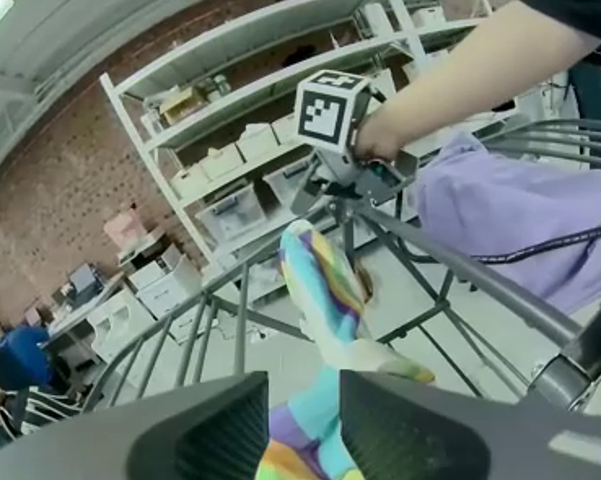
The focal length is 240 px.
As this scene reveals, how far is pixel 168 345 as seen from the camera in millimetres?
1822

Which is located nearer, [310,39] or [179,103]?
[179,103]

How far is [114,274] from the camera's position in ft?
7.179

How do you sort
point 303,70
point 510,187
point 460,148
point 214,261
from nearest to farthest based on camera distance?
point 510,187, point 460,148, point 303,70, point 214,261

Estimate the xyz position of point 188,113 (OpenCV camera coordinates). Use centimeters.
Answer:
(-67.3, -76.6, 133.2)

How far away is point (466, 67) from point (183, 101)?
148.4cm

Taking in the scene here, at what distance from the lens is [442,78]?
0.676 ft

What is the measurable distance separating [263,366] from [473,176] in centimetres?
143.0

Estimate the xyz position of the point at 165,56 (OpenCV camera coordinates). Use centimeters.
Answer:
(-80.8, -110.6, 119.0)

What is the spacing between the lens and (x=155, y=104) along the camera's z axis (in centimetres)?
130.8

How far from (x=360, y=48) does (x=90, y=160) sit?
2.390 metres

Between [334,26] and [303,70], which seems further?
[334,26]

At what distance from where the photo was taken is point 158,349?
397mm

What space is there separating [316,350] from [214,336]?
1.001 meters

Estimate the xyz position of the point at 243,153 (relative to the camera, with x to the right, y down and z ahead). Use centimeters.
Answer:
(-36.1, -54.9, 151.1)

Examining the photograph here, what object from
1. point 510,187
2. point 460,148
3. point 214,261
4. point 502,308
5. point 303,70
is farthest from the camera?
point 214,261

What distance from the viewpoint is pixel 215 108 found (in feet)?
4.445

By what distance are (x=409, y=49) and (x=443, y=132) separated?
66.3cm

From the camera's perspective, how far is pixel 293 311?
1715 millimetres

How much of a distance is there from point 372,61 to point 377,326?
2.203 metres

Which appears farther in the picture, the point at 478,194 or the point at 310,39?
the point at 310,39

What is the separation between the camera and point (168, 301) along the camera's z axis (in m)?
1.832

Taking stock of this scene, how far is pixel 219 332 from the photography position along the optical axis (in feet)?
6.212
